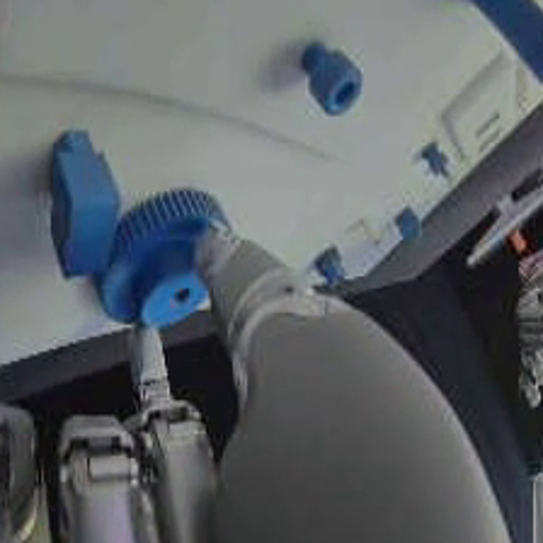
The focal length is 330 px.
**How far off is pixel (69, 296) from whoever took this picture?
(A) 3.0 inches (B) 4.6 inches**
(B) 4.6 inches

**is pixel (66, 195) more distant from the lens than pixel (386, 127)
(A) No (B) Yes**
(A) No

**Can you tell how far pixel (187, 301) is from the camera?
(A) 8.9 inches (B) 14.4 inches (C) 5.4 inches**
(C) 5.4 inches

